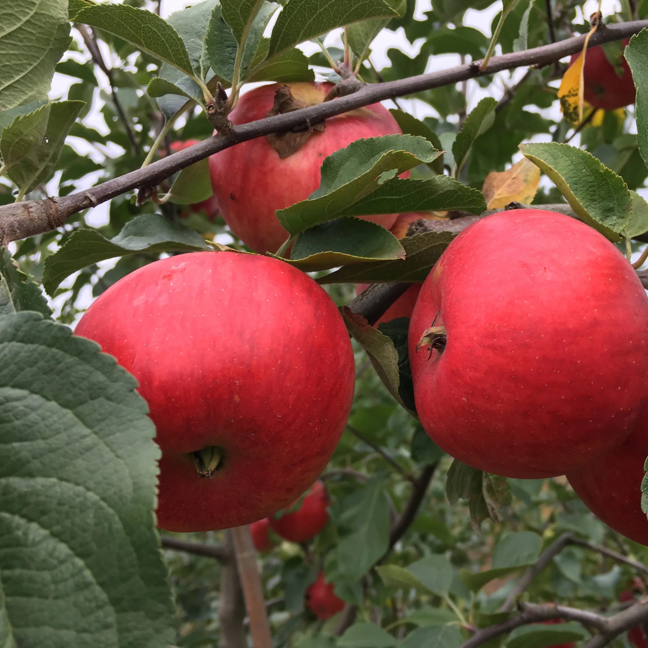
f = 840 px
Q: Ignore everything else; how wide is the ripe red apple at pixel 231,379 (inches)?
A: Best guess: 3.0 inches.
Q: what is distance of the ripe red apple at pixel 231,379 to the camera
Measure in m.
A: Its depth is about 0.228 metres.
